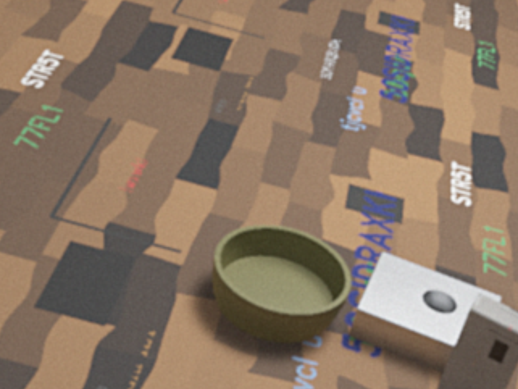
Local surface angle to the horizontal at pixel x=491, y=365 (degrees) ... 90°
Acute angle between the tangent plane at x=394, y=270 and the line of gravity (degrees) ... 90°
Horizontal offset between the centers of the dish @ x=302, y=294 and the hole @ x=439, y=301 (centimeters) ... 9.4 centimeters
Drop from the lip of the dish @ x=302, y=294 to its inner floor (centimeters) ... 1.9 centimeters
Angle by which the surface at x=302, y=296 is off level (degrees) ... 0°
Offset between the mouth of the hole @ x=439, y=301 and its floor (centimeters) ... 1.2 centimeters
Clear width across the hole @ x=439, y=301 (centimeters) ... 2.1 centimeters
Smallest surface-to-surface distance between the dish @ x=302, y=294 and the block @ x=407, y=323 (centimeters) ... 0.8 centimeters
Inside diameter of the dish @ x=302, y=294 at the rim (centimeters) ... 7.3 centimeters
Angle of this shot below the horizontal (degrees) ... 33°
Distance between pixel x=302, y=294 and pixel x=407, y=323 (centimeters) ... 6.4 centimeters
